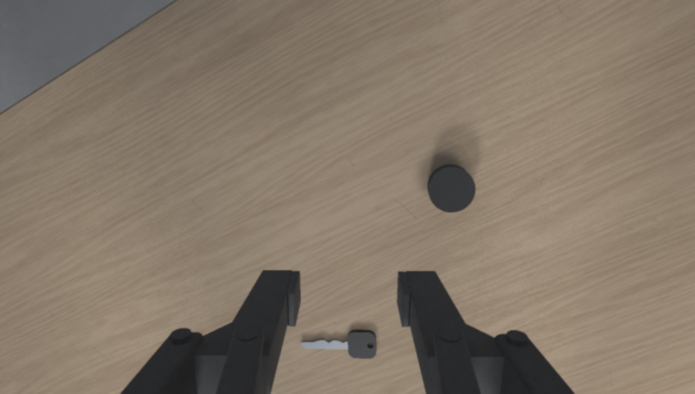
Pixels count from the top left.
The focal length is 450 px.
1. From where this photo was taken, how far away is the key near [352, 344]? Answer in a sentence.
I'd estimate 28.5 cm.
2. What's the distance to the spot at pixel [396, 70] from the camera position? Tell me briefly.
Maybe 25.3 cm.
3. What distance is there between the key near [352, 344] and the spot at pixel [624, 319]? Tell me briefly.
About 16.2 cm apart.
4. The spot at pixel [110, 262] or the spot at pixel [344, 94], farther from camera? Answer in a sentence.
That would be the spot at pixel [110, 262].
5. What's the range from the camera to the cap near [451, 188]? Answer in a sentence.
The cap near [451, 188] sits about 24.9 cm away.
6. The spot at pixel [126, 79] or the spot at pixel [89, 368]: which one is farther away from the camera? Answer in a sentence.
It would be the spot at pixel [89, 368].
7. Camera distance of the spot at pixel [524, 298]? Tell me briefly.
Roughly 26.8 cm from the viewpoint.
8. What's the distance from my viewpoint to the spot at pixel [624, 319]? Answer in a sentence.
The spot at pixel [624, 319] sits about 26.3 cm away.
